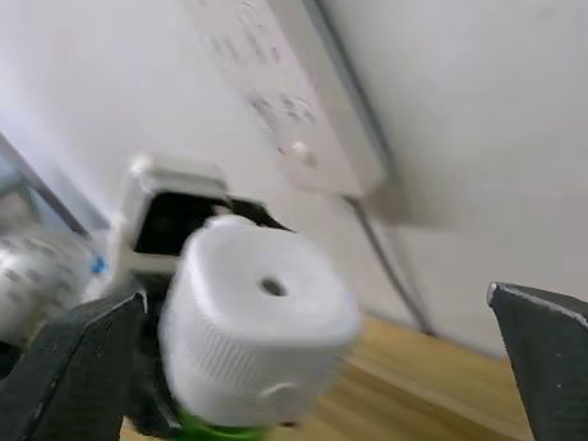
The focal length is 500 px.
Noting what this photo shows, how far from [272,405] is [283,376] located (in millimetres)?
11

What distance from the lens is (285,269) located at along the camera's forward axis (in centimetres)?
13.3

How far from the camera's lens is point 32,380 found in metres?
0.064

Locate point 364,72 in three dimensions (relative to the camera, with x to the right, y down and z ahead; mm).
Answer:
(41, -86, 296)

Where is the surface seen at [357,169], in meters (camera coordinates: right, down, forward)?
(0.037, -0.030, 0.299)

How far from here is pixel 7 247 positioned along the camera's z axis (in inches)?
11.40

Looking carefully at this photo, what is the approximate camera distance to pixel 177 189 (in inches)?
8.67

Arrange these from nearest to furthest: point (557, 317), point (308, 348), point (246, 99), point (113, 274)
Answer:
point (557, 317)
point (308, 348)
point (113, 274)
point (246, 99)

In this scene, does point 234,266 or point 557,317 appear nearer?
point 557,317

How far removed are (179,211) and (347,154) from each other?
113 mm

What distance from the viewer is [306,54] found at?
27.1 cm

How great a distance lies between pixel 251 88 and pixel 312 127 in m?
0.049

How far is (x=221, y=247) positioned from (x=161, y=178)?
102 millimetres

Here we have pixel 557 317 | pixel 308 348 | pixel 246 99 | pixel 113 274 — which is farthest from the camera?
pixel 246 99

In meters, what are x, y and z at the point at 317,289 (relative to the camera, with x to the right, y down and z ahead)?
(0.006, 0.018, 0.129)

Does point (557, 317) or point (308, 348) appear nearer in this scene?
point (557, 317)

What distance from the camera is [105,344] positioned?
0.257ft

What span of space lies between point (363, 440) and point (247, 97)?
0.267m

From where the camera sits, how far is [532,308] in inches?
3.51

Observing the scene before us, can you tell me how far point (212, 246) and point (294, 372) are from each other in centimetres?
3.7

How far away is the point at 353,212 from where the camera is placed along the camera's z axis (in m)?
0.397

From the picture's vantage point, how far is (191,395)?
118mm
